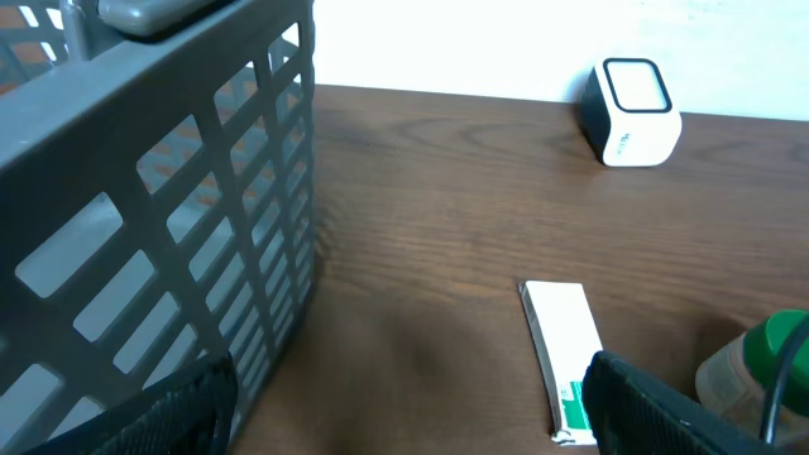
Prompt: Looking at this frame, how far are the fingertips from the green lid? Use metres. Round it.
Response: Around 0.28 meters, I'd say.

